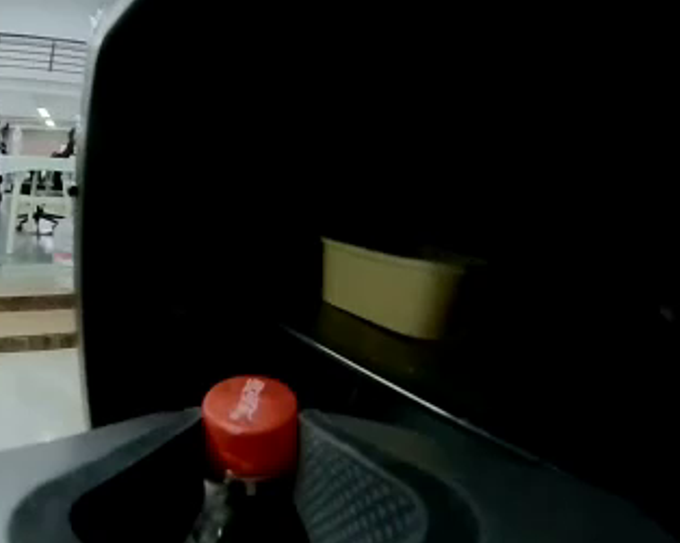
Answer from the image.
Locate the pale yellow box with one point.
<393, 284>
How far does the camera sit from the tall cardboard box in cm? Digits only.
Tall cardboard box not found.
